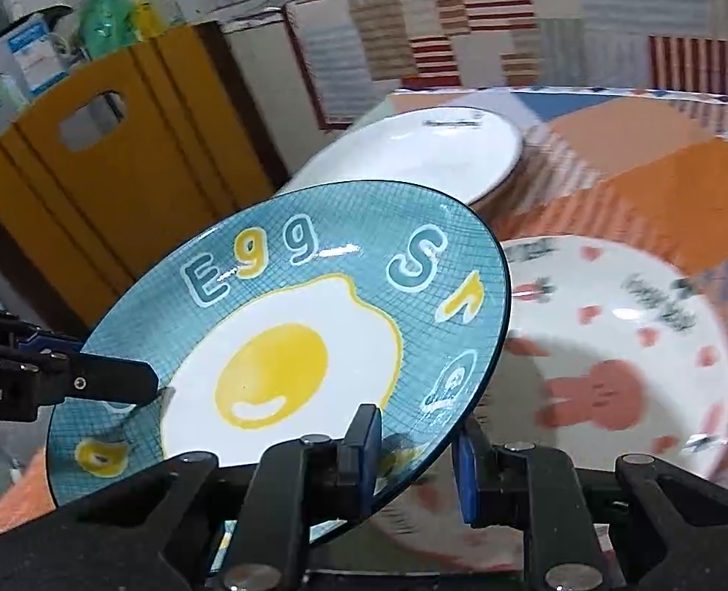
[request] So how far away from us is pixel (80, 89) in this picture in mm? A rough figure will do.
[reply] 571 mm
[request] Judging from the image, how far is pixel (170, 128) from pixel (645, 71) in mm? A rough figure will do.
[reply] 1032 mm
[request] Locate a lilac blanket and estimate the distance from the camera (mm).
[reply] not in view
